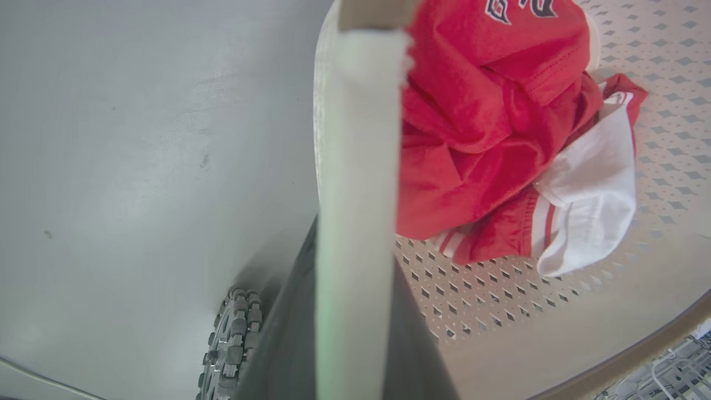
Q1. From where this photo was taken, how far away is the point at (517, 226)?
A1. 21.5 cm

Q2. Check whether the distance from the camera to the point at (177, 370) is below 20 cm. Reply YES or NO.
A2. NO

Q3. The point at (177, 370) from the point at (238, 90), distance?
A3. 58.5 cm

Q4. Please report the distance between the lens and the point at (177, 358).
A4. 53.7 cm

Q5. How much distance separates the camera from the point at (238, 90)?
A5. 36.1 cm

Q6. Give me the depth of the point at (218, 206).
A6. 42.4 cm

